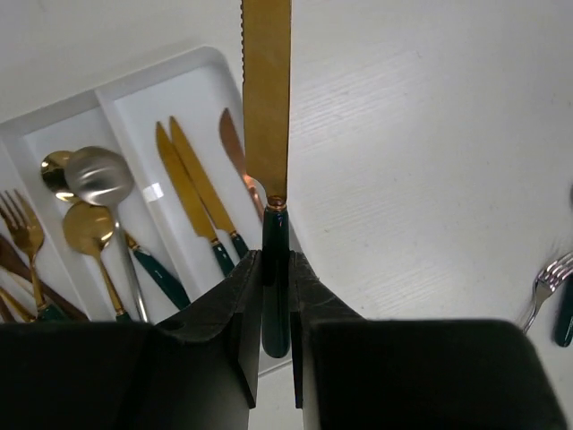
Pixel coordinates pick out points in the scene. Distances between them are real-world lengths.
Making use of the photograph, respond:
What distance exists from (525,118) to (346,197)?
0.196 metres

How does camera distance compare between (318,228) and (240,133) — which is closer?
(240,133)

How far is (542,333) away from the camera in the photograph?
1.205ft

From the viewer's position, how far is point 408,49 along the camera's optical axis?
1.048 ft

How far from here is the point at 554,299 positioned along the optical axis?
0.365 meters

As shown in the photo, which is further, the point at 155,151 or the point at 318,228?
the point at 318,228

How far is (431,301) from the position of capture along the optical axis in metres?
0.349

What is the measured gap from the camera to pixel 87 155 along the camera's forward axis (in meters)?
0.271

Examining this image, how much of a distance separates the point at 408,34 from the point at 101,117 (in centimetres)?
28.2

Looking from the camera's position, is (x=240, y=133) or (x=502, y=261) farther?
(x=502, y=261)

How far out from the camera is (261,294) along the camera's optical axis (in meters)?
0.134

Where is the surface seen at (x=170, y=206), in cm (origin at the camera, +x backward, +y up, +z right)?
(-30.7, 1.2, -10.4)

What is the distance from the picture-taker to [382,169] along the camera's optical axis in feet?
1.080

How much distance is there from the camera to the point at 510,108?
337 mm

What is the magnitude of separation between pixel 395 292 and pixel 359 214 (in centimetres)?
8.6

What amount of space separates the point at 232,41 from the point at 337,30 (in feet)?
0.310

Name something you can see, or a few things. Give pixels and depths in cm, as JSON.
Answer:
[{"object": "tray", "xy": [183, 98], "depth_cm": 30.0}, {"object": "knife", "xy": [266, 98], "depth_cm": 10.9}]

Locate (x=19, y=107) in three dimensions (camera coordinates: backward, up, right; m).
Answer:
(-0.288, 0.093, -0.224)
